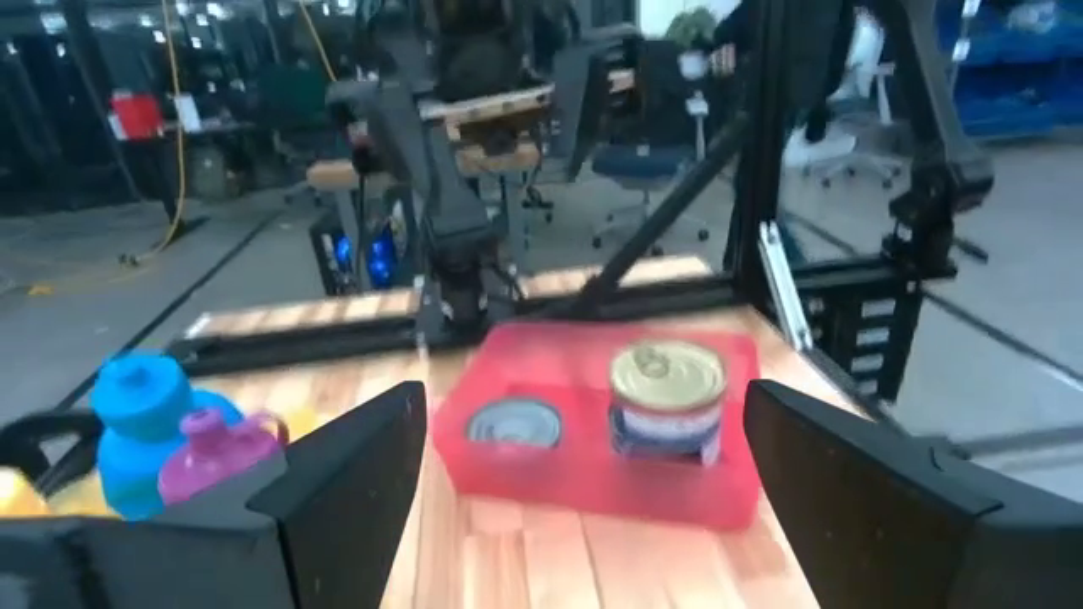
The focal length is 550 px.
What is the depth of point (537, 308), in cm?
70.8
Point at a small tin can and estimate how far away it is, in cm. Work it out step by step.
Pixel: (667, 373)
Opposite edges: (613, 393), (719, 404)
Apparent span = √((719 - 613)² + (404 - 393)²) = 107 px
Physical span ≈ 7.2 cm
Distance from the camera = focal length · physical span / apparent span = 550 · 7.2 / 107 = 37.0 cm
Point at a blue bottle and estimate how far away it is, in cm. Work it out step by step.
Pixel: (144, 396)
Opposite edges: (100, 475), (186, 377)
Apparent span = √((186 - 100)² + (475 - 377)²) = 130 px
Physical span ≈ 7.9 cm
Distance from the camera = focal length · physical span / apparent span = 550 · 7.9 / 130 = 33.4 cm
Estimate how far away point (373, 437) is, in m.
0.079
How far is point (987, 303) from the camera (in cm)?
237.0
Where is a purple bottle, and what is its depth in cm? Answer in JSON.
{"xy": [224, 449], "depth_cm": 23.0}
